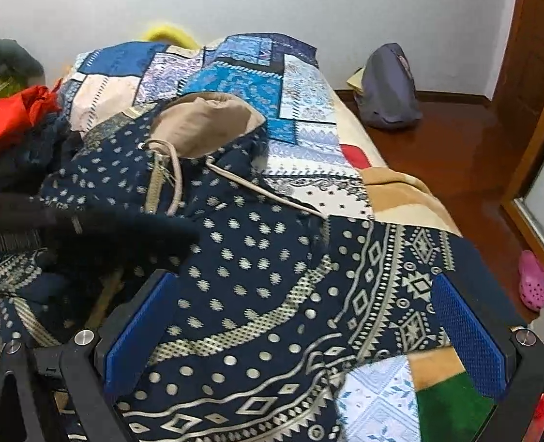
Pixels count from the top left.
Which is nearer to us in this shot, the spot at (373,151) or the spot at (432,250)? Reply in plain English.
The spot at (432,250) sits closer.
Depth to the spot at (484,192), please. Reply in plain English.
1.053 m, roughly.
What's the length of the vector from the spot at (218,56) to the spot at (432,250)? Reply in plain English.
Around 0.608 m.
